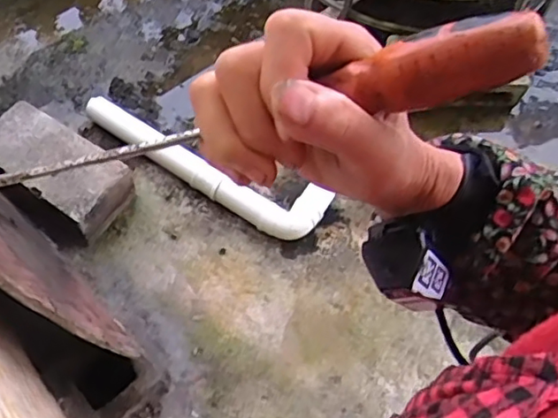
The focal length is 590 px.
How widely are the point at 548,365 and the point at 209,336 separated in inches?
48.94

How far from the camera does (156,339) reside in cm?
141.6

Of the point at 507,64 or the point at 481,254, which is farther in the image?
the point at 481,254

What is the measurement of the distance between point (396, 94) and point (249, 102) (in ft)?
0.190

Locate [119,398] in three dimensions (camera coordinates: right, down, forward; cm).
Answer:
(-35.0, 41.2, 130.9)

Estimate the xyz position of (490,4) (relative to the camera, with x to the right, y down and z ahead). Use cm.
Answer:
(59.9, -58.3, 170.6)

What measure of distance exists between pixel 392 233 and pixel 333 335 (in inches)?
46.09

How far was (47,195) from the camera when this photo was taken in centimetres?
141.8

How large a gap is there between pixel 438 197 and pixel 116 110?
1.475 meters

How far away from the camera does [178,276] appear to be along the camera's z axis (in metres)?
1.493

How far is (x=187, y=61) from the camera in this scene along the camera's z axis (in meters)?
1.876

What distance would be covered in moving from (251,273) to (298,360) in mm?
231

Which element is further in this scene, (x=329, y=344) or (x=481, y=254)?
(x=329, y=344)

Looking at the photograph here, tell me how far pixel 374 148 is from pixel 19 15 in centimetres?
203.8

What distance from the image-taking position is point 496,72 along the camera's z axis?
21.8cm

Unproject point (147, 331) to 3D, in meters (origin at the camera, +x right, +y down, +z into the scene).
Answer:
(-0.316, 0.292, 1.420)

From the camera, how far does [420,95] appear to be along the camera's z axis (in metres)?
0.230

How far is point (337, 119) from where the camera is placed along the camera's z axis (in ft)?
0.734

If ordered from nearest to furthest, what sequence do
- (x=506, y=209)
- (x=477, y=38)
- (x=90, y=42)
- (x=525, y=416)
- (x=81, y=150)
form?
(x=477, y=38)
(x=525, y=416)
(x=506, y=209)
(x=81, y=150)
(x=90, y=42)

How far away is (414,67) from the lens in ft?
0.734

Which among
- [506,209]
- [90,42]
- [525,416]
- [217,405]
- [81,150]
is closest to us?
[525,416]

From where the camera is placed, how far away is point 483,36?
215 millimetres

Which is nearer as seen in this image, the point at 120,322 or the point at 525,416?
the point at 525,416
